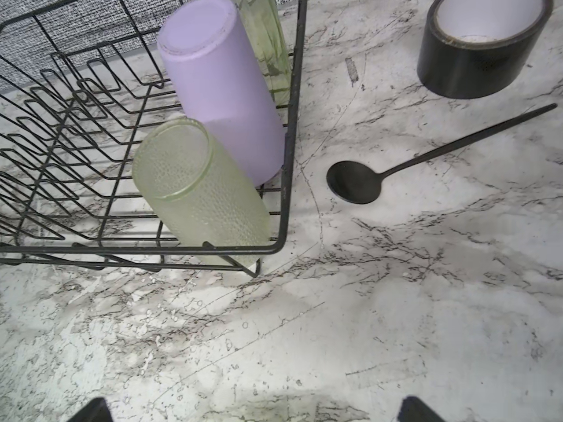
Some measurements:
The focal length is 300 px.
Input: For the handle to be kept by the crop, which half of the frame should be trimmed off, left or right? Answer in JSON.
Output: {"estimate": "left"}
Input: If something is placed just right of the handle in the picture, is it on the side of the handle that faces the lilac cup? Answer in JSON.
Output: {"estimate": "no"}
Input: If the lilac cup were pushed straight away from the black tape roll, which way would it move from the camera's view, left or right? Answer in JSON.
Output: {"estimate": "left"}
